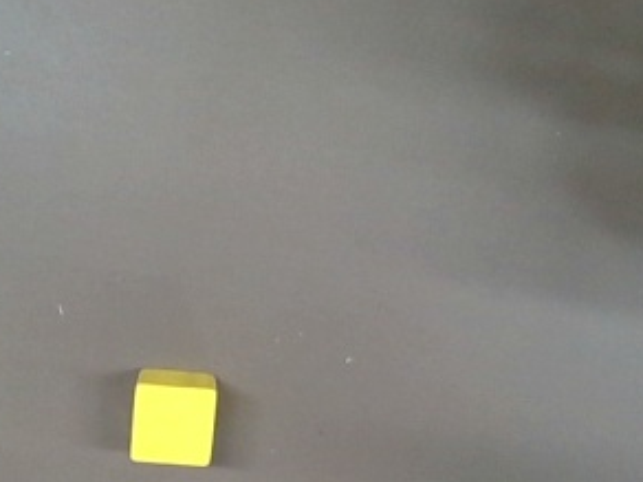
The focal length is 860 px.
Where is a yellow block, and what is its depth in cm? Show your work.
Pixel: (177, 403)
Edge pixels: (132, 414), (214, 420)
Apparent span = sqrt((214 - 132)**2 + (420 - 414)**2) = 82 px
Real span ~ 5.0 cm
Distance = focal length * real span / apparent span = 860 * 5.0 / 82 = 52.4 cm
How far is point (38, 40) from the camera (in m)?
0.526
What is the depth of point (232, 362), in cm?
56.2
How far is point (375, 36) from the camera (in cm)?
52.6
